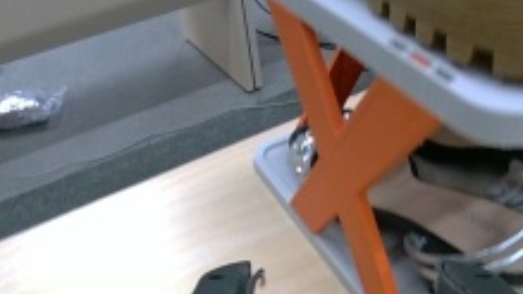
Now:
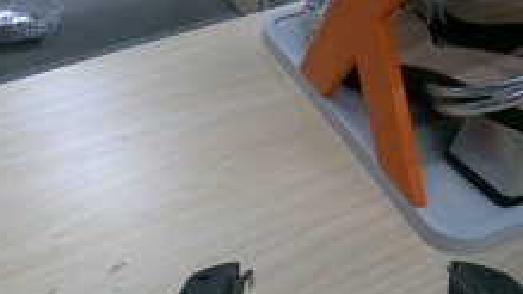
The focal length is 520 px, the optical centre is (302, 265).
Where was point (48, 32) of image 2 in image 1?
[53, 114]
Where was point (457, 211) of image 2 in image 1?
out of view
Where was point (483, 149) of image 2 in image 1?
hidden
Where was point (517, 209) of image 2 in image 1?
out of view
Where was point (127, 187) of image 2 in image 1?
out of view
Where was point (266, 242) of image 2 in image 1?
out of view
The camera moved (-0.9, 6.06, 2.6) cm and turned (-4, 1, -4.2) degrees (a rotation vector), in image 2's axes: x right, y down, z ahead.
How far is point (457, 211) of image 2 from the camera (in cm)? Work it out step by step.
Same point in image 1: out of view, so can't triangulate
Depth by eye ~ 26.7 cm
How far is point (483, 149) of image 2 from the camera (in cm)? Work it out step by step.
Same point in image 1: hidden, so can't triangulate
Depth by eye ~ 26.5 cm
